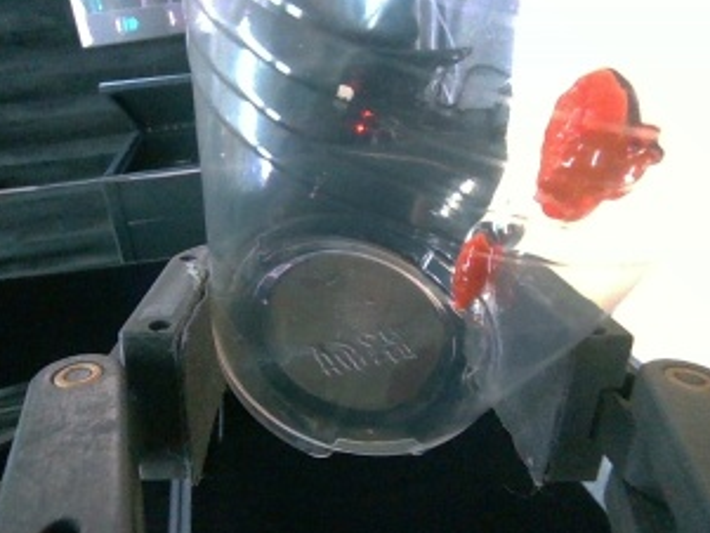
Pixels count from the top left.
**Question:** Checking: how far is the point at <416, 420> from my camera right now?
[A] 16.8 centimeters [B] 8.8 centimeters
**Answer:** B

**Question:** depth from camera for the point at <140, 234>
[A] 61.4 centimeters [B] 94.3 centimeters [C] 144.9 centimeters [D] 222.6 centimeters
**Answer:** C

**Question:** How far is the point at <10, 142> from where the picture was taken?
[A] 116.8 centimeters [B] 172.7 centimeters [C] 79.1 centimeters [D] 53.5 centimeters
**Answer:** B

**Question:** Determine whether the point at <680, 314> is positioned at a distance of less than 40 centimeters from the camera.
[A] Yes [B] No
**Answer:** A

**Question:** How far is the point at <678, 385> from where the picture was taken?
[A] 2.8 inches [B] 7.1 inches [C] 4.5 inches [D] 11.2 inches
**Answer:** A

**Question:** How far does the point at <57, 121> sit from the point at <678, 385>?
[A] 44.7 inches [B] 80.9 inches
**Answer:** B

